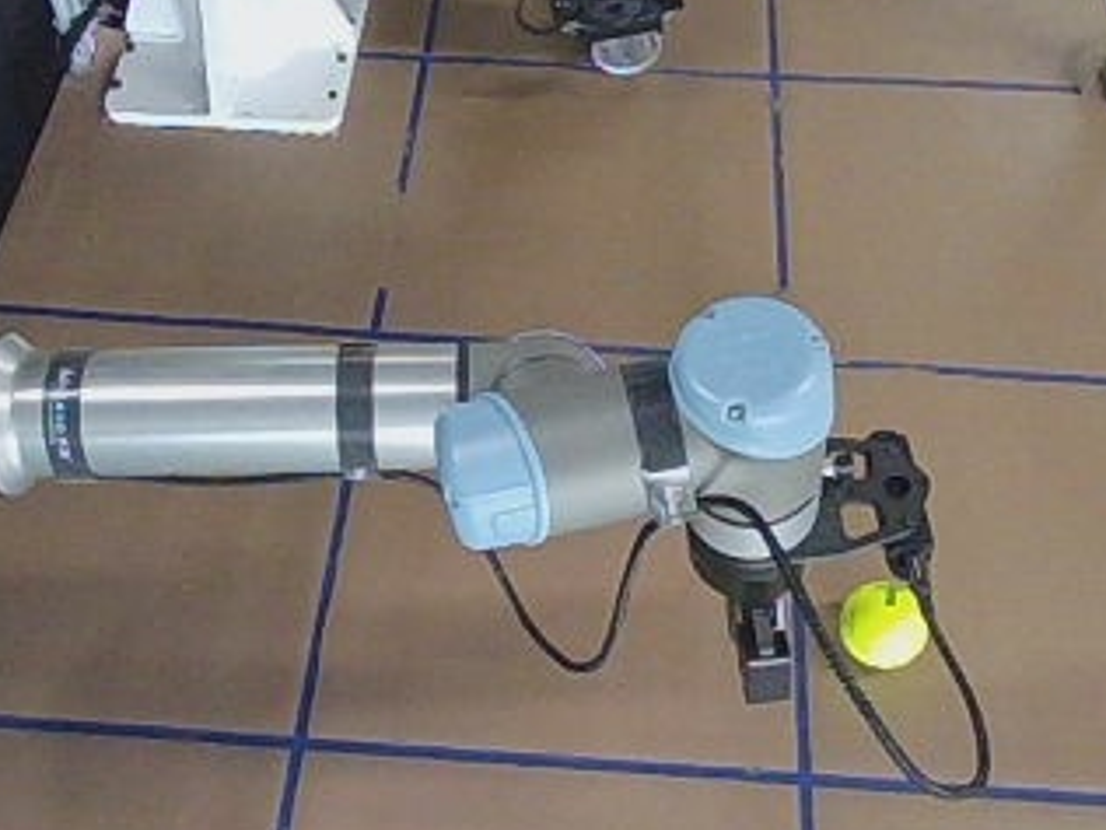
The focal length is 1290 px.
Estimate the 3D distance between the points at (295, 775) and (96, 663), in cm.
19.7
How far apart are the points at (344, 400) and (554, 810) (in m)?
0.428
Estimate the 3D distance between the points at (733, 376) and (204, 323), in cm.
79.2
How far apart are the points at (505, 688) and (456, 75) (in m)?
0.727
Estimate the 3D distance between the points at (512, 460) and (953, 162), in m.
0.944
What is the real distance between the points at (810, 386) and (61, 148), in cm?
106.0
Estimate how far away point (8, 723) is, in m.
1.032
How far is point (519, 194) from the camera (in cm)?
135.4
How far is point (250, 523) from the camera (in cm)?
113.3
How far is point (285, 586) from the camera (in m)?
1.101
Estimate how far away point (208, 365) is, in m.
0.735
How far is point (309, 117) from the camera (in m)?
1.409
